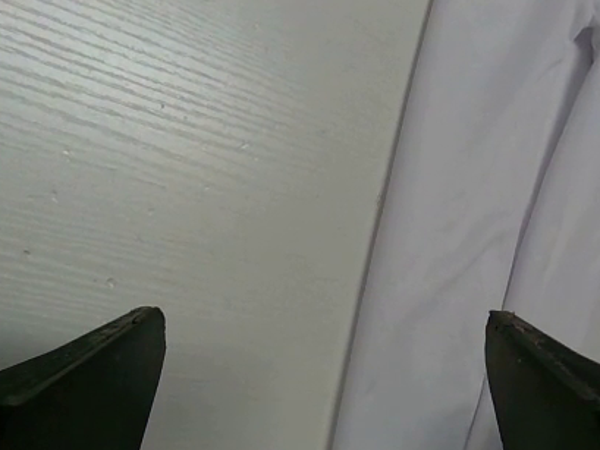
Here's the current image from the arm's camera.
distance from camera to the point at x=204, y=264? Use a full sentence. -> The point at x=204, y=264 sits 26.7 centimeters from the camera.
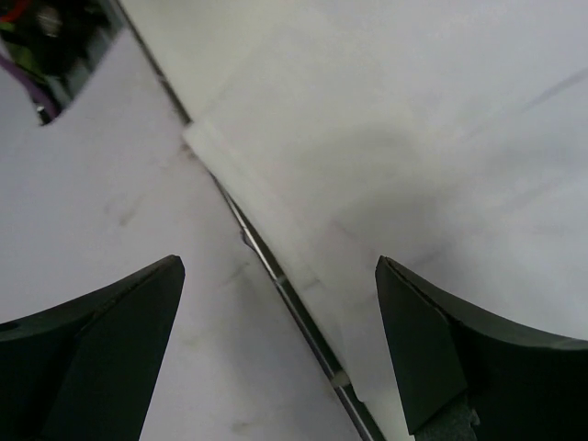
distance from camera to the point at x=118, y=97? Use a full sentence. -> The point at x=118, y=97 sits 24.1 centimeters from the camera.
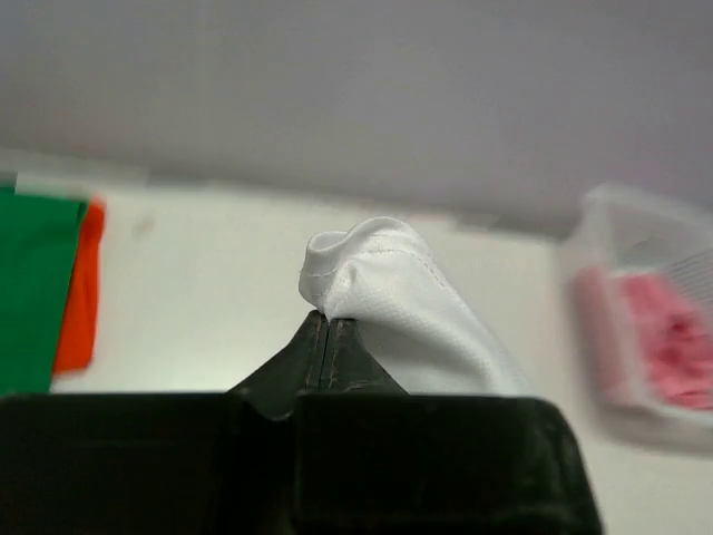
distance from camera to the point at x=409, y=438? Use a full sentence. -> The point at x=409, y=438 sits 3.2 centimeters from the camera.
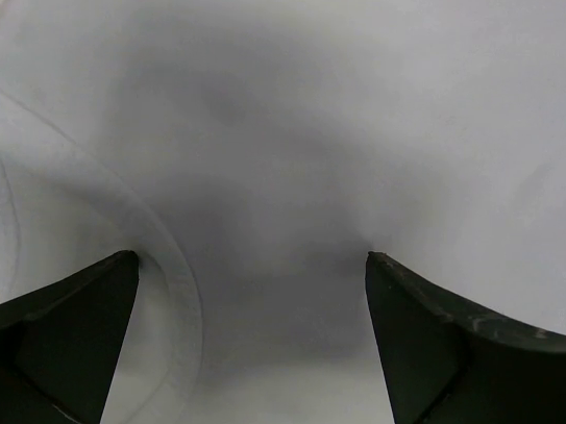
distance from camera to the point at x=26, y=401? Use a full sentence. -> The point at x=26, y=401 sits 8.0 centimeters from the camera.
